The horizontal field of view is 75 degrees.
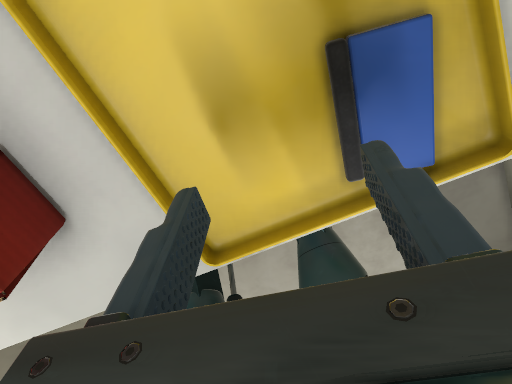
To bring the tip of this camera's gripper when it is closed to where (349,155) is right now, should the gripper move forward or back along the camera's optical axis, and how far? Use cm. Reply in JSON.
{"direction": "forward", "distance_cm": 6.2}

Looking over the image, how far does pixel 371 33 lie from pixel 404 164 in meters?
0.084

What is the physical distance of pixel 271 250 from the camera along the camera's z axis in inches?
51.39

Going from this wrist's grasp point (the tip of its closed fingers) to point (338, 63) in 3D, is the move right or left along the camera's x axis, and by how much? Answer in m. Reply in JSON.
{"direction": "right", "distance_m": 0.035}

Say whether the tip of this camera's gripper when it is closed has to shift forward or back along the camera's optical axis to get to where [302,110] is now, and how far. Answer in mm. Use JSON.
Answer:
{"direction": "forward", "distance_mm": 58}

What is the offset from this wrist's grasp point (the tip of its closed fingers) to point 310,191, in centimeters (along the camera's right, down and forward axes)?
(2.8, 0.3, 8.7)

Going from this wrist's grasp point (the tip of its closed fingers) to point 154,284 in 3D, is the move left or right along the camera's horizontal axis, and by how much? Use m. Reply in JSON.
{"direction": "left", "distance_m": 0.042}

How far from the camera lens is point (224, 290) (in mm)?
1429

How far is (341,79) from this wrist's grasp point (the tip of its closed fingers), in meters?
0.081

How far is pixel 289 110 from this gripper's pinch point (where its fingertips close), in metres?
0.076

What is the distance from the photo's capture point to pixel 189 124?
0.218 metres

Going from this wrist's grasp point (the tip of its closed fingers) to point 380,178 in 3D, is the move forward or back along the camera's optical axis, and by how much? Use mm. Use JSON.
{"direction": "back", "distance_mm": 38}

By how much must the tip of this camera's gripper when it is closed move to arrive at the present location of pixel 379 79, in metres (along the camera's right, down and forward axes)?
(0.059, -0.060, 0.037)

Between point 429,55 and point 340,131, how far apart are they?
0.061 metres

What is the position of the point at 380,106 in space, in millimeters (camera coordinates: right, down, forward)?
(73, -50, 197)

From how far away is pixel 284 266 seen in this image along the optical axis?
134.4 centimetres

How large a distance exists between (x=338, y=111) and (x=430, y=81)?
0.172 ft

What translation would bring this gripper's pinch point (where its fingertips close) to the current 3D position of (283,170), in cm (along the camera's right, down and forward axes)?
(0.8, -1.2, 7.9)

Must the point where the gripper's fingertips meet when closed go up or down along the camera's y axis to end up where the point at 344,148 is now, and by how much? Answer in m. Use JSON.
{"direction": "up", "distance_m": 0.024}

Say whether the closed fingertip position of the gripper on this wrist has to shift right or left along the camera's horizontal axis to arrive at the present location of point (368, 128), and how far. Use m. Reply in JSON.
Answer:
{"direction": "right", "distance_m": 0.058}
